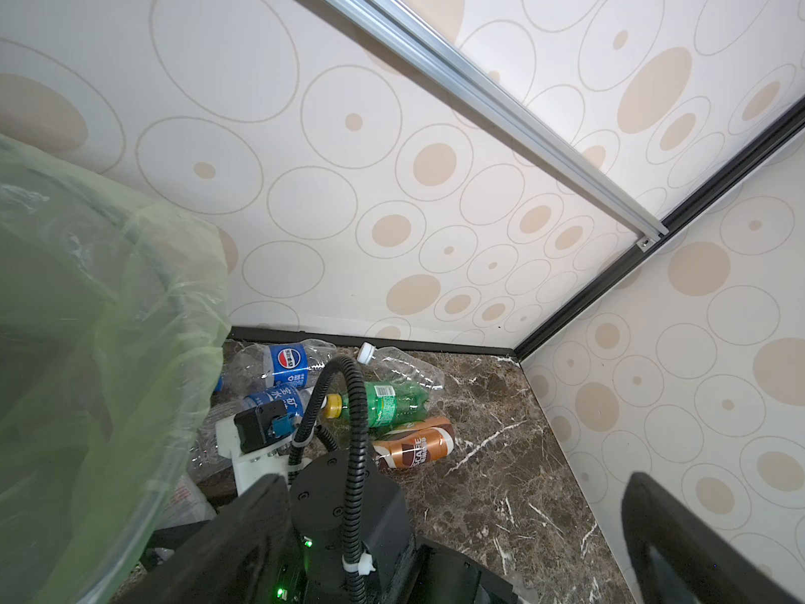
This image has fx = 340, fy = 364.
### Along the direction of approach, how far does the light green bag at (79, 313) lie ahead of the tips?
About 9.9 centimeters.

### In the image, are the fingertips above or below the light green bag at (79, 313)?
Below.

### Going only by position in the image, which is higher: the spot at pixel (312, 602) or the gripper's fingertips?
The gripper's fingertips.

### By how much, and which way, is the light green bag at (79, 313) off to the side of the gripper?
19.8 centimeters left.

